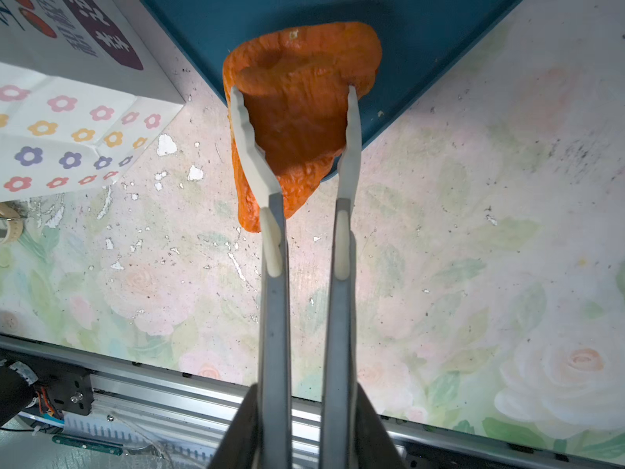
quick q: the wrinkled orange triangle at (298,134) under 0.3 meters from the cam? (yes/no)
yes

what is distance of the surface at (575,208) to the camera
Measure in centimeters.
22.2 centimeters

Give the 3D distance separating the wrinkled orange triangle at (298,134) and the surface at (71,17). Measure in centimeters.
17.3 centimeters

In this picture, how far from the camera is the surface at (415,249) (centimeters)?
24.4 centimeters

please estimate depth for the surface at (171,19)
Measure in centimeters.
21.6 centimeters

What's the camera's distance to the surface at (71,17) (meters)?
0.172 meters

